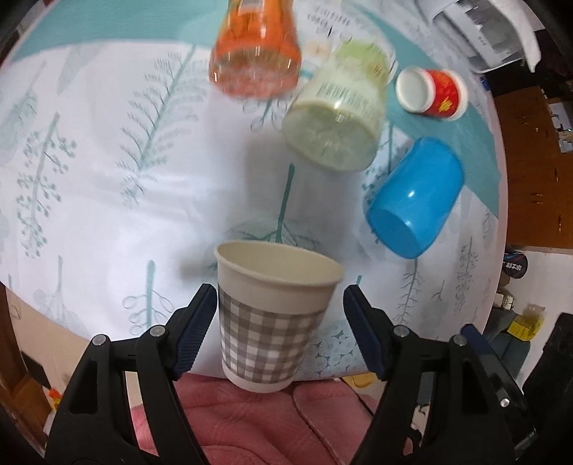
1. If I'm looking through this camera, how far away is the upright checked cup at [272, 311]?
Roughly 8.0 cm
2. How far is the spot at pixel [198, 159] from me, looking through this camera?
Roughly 14.7 cm
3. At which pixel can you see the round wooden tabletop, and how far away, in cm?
Round wooden tabletop not found
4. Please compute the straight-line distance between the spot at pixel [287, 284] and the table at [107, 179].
Roughly 15.3 cm
